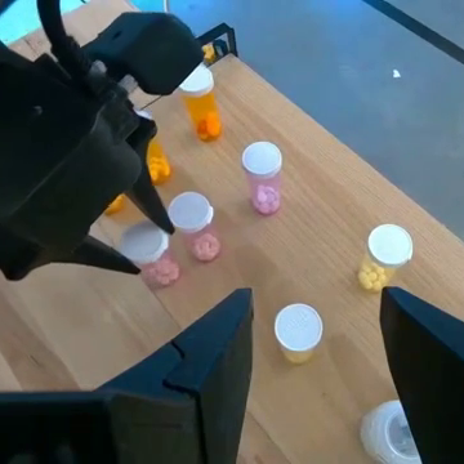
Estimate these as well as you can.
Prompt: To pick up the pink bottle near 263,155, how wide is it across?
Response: 0.9 inches

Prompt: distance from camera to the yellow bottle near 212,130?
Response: 13.9 inches

